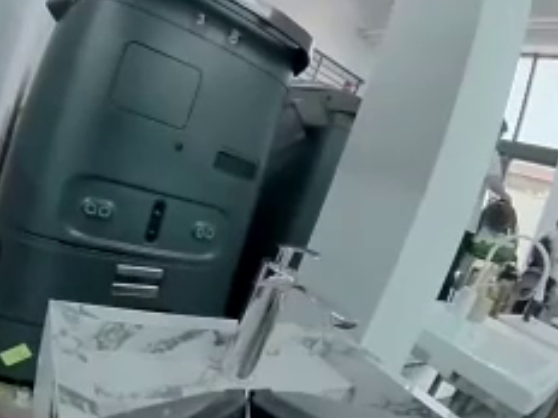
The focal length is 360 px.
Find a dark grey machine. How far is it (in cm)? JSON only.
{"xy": [150, 157], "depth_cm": 67.0}
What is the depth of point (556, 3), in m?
3.886
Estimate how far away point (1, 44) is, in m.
0.728
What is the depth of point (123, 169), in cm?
65.2
